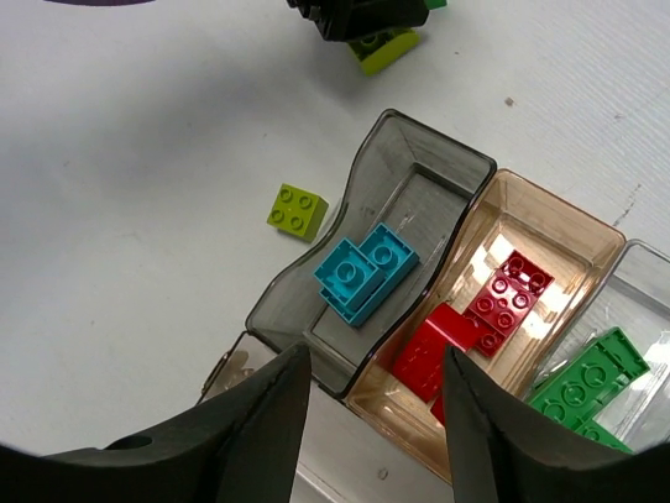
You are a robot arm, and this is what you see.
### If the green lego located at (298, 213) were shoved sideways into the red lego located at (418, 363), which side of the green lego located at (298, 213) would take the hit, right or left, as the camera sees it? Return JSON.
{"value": "right"}

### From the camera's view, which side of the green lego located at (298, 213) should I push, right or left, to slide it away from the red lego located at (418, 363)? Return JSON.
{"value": "right"}

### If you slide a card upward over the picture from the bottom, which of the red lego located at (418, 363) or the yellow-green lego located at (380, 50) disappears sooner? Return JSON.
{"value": "the red lego"}

